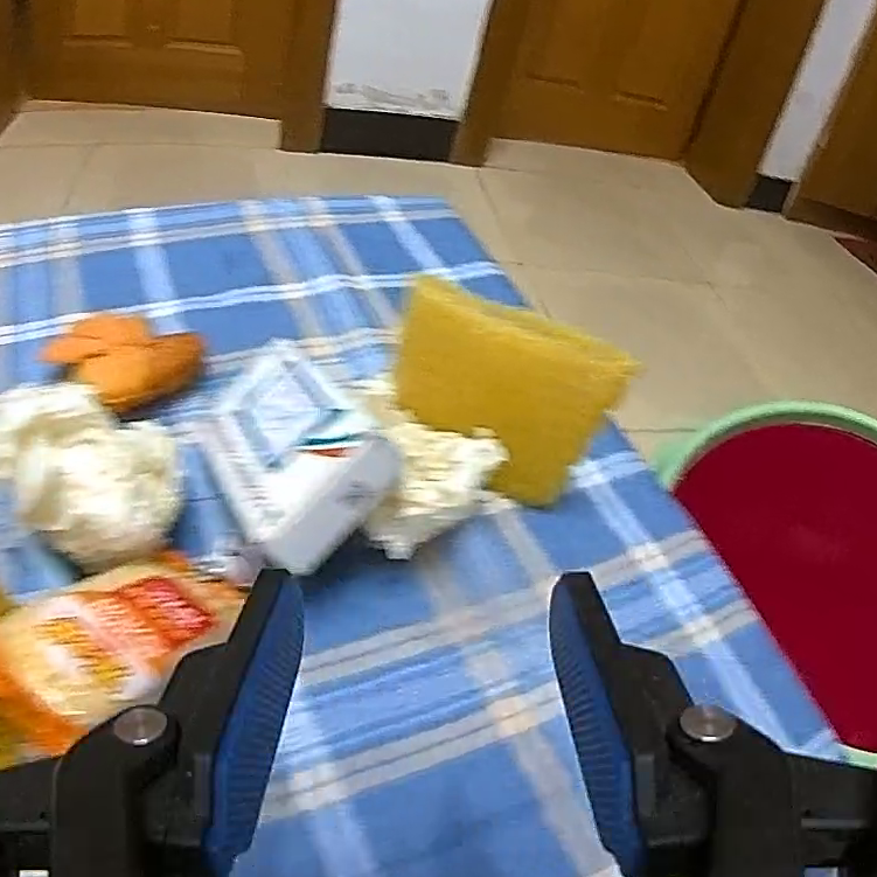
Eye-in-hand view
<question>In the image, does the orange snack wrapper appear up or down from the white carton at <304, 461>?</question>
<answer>down</answer>
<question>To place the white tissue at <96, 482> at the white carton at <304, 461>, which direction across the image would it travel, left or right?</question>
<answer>right</answer>
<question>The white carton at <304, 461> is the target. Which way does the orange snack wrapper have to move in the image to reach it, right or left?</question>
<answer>right</answer>
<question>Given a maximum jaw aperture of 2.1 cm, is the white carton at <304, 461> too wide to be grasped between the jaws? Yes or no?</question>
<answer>Yes.</answer>
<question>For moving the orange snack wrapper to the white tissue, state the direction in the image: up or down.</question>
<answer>up</answer>
